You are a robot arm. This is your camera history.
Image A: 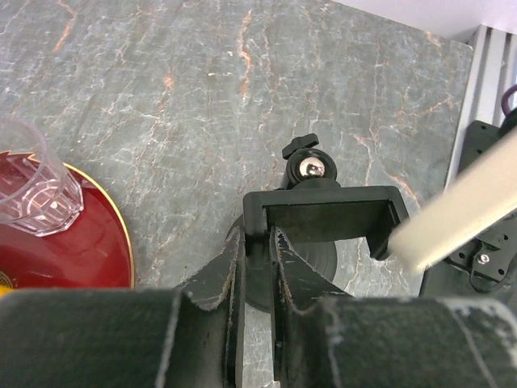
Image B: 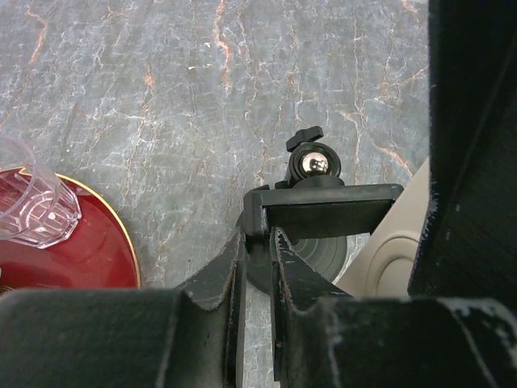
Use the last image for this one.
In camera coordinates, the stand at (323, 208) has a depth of 0.14 m.
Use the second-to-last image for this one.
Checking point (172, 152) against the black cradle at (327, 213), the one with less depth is the black cradle at (327, 213).
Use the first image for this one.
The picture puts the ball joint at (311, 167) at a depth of 0.17 m.
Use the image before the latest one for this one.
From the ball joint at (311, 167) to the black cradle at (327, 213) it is 0.03 m.
